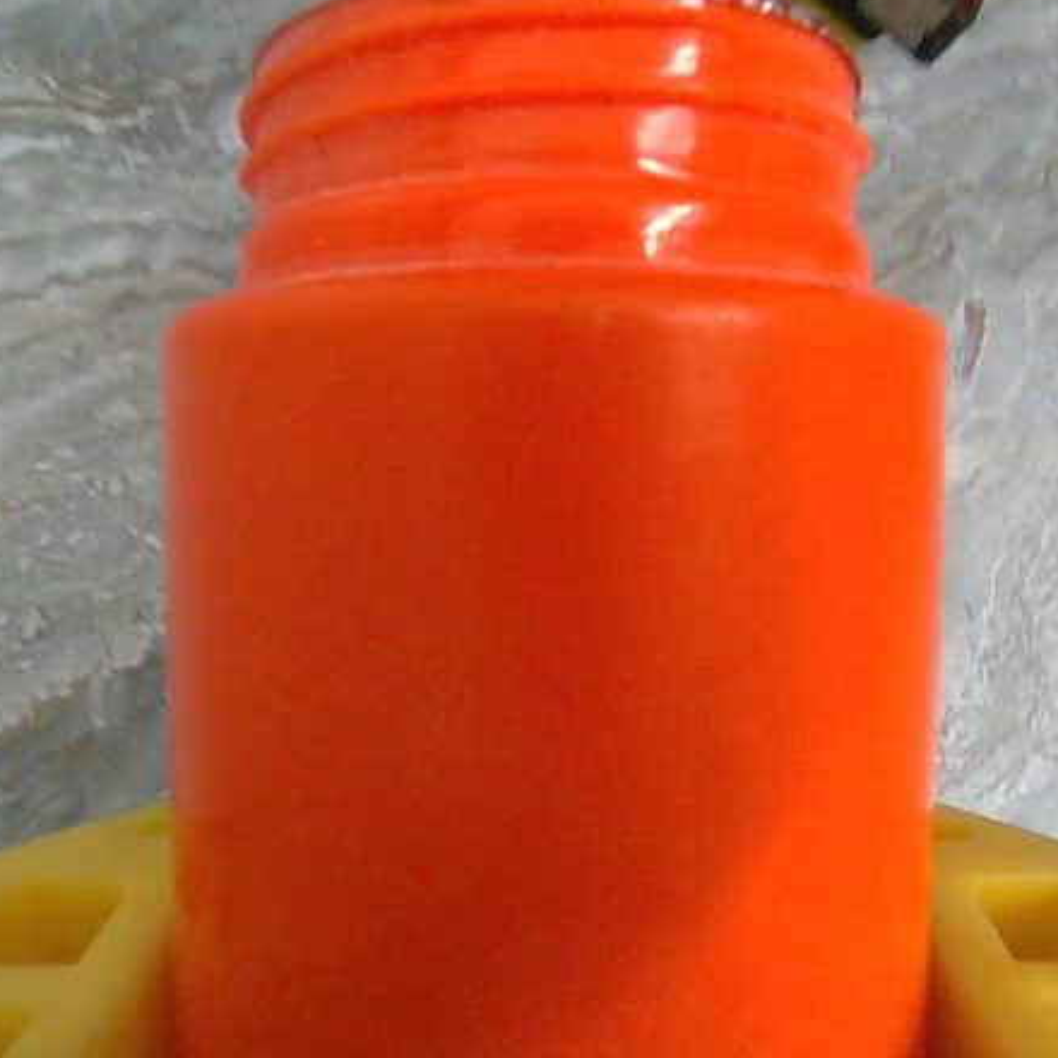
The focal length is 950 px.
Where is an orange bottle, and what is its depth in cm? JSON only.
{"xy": [556, 443], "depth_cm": 5.0}
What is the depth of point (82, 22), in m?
0.302
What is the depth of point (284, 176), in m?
0.062
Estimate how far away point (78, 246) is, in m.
0.265
